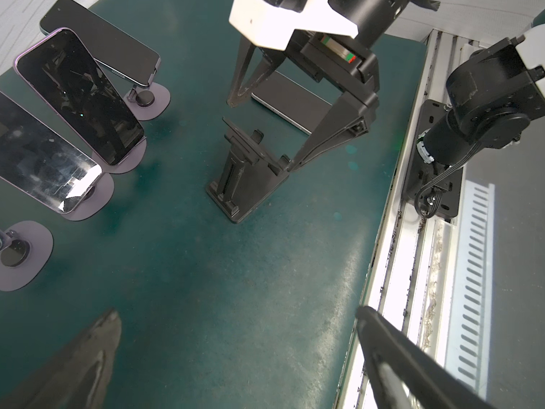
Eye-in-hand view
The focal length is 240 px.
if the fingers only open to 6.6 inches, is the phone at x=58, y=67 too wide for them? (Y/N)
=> N
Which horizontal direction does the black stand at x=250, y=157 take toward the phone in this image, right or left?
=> left
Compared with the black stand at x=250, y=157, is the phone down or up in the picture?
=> up
